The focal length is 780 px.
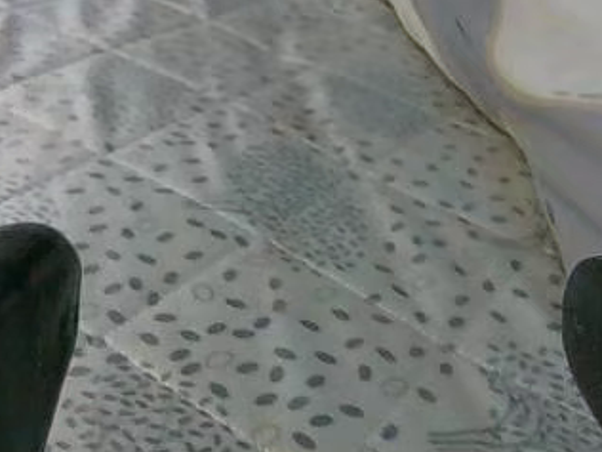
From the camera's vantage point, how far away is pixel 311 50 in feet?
1.787

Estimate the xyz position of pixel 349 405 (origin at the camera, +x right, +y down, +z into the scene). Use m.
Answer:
(0.017, 0.064, 0.279)

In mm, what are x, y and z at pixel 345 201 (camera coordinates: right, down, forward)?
(23, -12, 392)

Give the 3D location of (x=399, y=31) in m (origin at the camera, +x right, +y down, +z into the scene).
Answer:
(0.075, -0.148, 0.597)

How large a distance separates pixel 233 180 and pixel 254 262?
66 mm

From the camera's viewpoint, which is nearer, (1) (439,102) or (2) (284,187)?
(2) (284,187)

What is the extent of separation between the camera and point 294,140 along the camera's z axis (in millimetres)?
436

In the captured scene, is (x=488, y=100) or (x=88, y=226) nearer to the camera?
(x=88, y=226)

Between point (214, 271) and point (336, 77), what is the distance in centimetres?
22.6

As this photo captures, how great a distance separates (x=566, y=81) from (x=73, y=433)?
252mm

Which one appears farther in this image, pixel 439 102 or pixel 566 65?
pixel 439 102

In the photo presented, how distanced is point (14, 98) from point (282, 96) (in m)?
0.158

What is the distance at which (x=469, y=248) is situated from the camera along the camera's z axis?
0.374m

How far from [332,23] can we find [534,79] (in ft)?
0.842

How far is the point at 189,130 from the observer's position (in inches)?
16.80

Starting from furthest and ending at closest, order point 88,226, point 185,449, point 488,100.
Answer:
point 488,100, point 88,226, point 185,449

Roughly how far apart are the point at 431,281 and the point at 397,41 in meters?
0.285

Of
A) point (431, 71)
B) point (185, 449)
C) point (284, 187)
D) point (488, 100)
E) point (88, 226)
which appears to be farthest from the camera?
point (431, 71)

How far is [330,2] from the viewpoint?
0.630m

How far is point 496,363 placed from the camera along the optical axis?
12.16 inches

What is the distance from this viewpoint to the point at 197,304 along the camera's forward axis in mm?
312

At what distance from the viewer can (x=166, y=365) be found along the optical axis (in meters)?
0.282

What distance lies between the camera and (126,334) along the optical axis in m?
0.292
